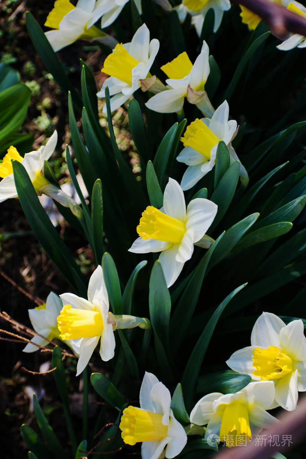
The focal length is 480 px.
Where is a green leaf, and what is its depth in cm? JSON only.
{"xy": [46, 230], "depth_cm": 43.1}
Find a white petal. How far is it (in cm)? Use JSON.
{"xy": [98, 289], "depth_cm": 35.9}
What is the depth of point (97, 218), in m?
0.394
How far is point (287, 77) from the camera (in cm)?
53.8
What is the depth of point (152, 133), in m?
0.490
